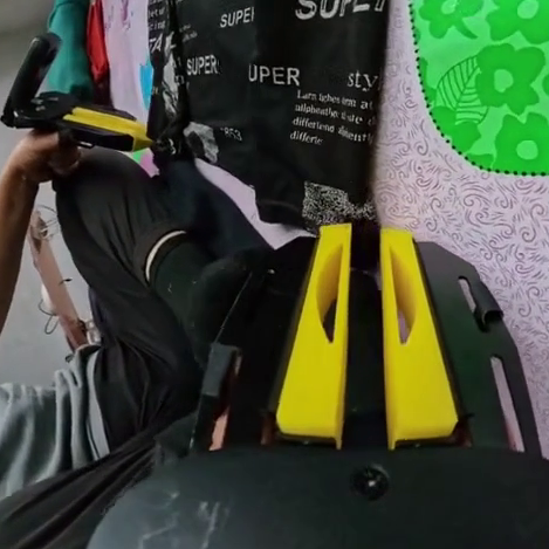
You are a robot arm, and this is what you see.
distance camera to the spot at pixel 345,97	16.6 cm.
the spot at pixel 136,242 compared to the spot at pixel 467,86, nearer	The spot at pixel 467,86.
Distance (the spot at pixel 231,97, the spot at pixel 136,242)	26.8 cm.
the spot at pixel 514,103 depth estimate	10.0 cm.
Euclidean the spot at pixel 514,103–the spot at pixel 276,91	16.0 cm.
